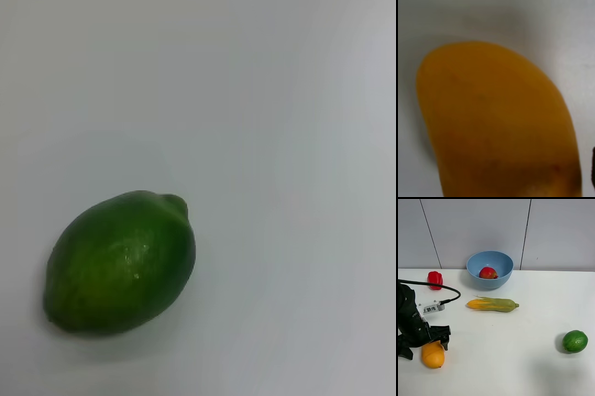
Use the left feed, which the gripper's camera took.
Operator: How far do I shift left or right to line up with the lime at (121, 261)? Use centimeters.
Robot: left: 5.1
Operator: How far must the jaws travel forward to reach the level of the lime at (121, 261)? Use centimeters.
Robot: 19.5
